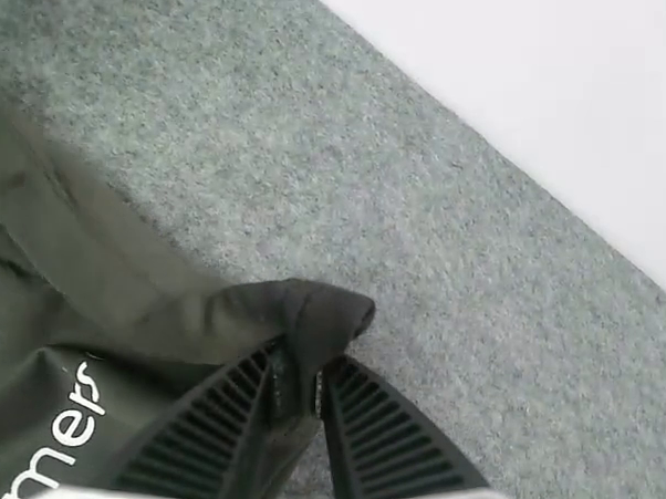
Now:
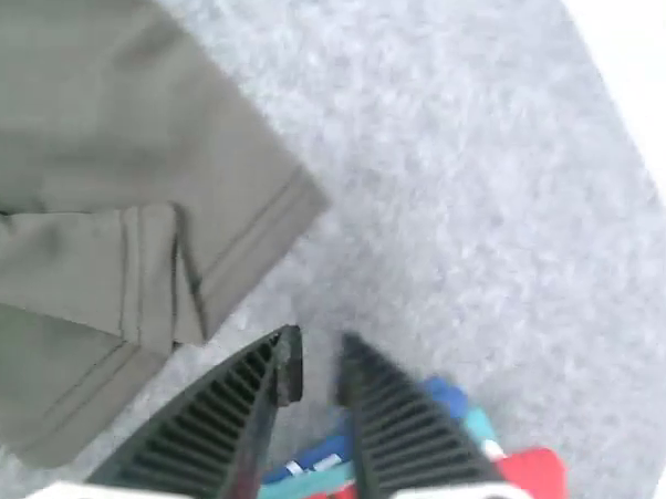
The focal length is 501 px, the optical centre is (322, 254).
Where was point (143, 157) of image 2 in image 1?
hidden
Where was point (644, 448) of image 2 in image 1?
out of view
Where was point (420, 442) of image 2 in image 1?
on the gripper
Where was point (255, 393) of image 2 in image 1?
on the gripper
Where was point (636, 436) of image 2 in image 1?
out of view
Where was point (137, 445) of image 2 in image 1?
on the gripper
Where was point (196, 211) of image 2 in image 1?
hidden
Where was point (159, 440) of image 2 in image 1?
on the gripper
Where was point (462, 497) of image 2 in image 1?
on the gripper
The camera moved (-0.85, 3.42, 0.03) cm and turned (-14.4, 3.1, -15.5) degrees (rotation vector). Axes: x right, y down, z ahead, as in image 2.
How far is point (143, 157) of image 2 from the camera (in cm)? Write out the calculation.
In image 1: hidden, so can't triangulate
Estimated depth ~ 20.5 cm
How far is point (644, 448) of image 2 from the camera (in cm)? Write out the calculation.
In image 1: out of view, so can't triangulate
Estimated depth ~ 43.3 cm
